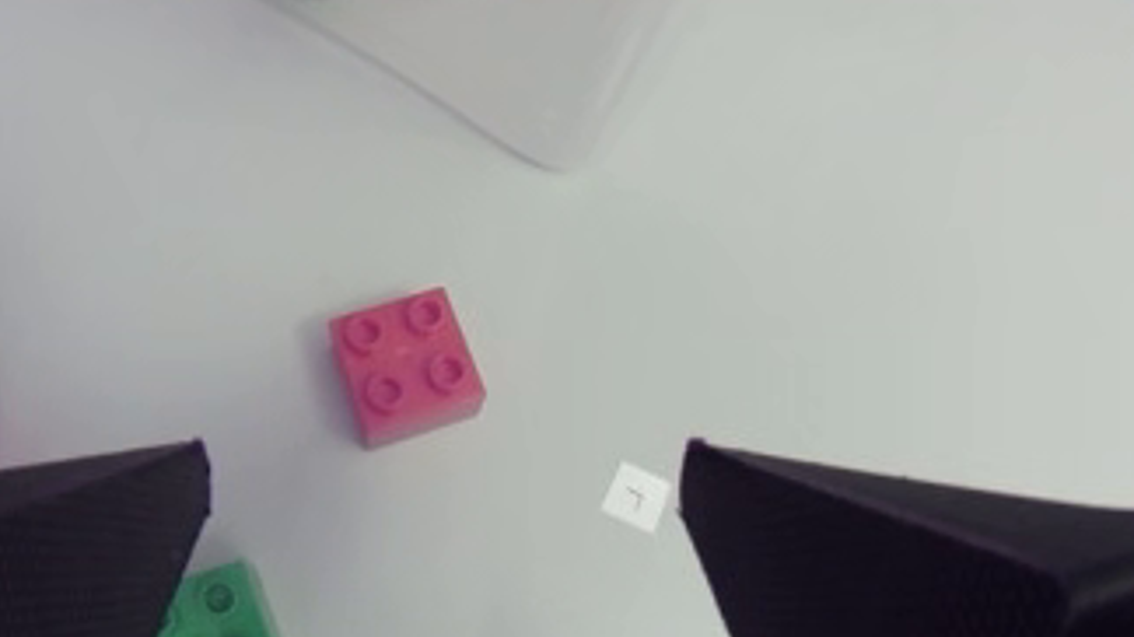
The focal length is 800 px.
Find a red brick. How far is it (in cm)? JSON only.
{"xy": [411, 362], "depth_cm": 19.7}
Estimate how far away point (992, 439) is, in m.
0.218
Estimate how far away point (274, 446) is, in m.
0.203
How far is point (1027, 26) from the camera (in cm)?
32.0
